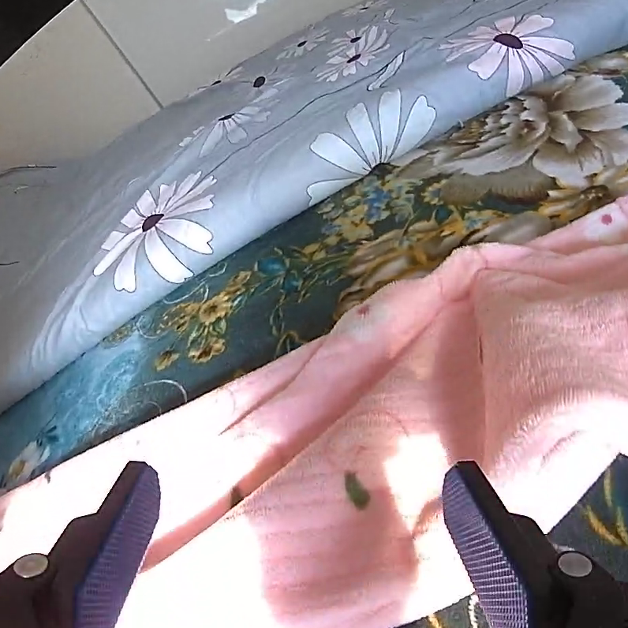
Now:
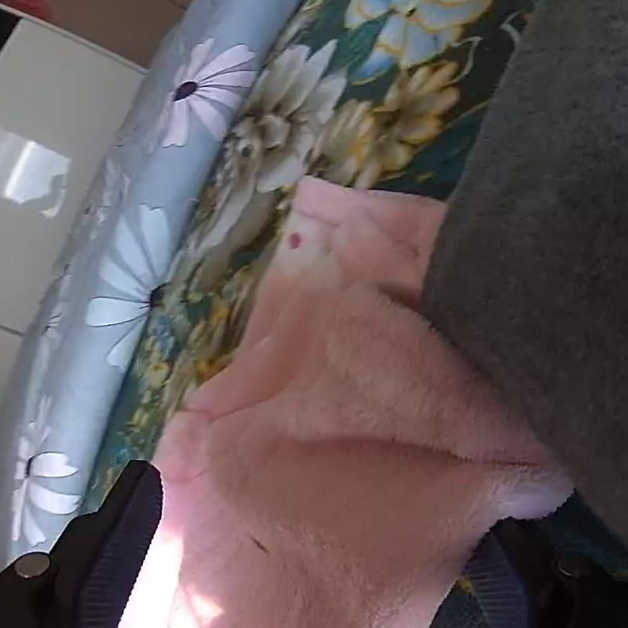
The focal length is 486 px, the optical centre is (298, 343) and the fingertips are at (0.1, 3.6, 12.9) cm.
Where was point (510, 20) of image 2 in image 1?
out of view
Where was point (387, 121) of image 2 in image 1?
out of view
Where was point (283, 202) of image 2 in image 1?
[557, 192]
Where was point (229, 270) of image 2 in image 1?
[480, 203]
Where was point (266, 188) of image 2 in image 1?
[541, 169]
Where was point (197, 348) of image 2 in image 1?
[418, 238]
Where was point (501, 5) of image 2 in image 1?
out of view
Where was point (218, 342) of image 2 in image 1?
[447, 248]
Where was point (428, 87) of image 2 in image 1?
out of view
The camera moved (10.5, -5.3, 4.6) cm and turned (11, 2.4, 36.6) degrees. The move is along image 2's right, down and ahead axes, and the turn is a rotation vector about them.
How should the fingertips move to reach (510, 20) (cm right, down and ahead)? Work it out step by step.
Same point in image 1: out of view, so can't triangulate
Estimated depth ≈ 18.0 cm
Right of the camera ≈ 10.3 cm
Down from the camera ≈ -15.6 cm
Offset = (right, down, depth) - fingertips = (10.3, -15.6, 18.0) - (0.1, 3.6, 12.9) = (10.2, -19.2, 5.1) cm
If I closed now, would that point be between the fingertips? no
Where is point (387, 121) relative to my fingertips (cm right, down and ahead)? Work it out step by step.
Same point in image 1: out of view, so can't triangulate
Estimated depth ≈ 23.8 cm
Right of the camera ≈ 4.8 cm
Down from the camera ≈ -11.9 cm
Offset = (right, down, depth) - fingertips = (4.8, -11.9, 23.8) - (0.1, 3.6, 12.9) = (4.7, -15.5, 10.9) cm
If I closed now, would that point be between the fingertips? no
